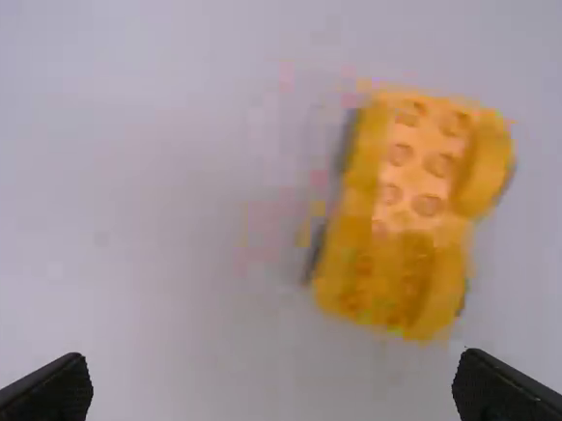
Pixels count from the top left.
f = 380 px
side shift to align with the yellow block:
4.6 cm to the right
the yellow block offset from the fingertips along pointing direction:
4.8 cm
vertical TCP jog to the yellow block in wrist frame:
2.5 cm up
